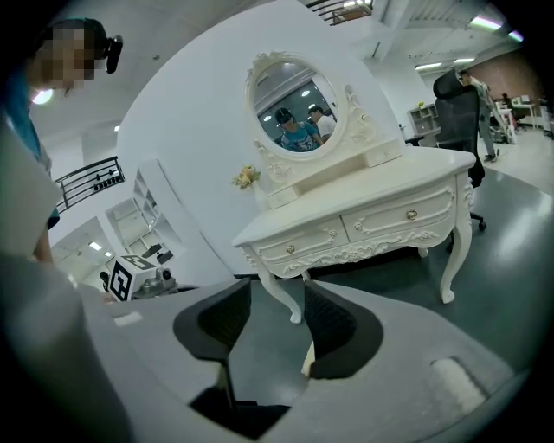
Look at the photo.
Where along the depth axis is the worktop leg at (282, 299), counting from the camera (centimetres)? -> It's roughly 72.4 cm from the lens.
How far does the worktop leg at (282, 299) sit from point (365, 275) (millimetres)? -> They're about 661 mm apart.
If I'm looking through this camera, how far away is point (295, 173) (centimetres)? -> It's roughly 73.1 cm from the lens.
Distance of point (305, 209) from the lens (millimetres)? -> 481 mm from the camera.
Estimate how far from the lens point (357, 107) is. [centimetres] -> The depth is 46.9 cm.
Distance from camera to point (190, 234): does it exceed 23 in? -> yes
